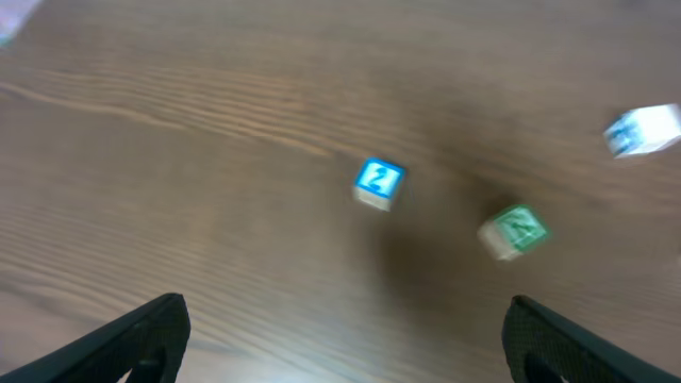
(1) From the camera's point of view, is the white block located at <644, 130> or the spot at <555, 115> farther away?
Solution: spot at <555, 115>
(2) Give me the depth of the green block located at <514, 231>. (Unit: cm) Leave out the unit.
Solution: 25.4
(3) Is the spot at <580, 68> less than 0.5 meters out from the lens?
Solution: yes
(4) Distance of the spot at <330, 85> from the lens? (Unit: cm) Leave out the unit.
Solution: 35.6
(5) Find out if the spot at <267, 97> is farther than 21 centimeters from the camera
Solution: yes
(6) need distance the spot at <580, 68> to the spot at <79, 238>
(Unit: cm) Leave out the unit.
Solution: 50.6
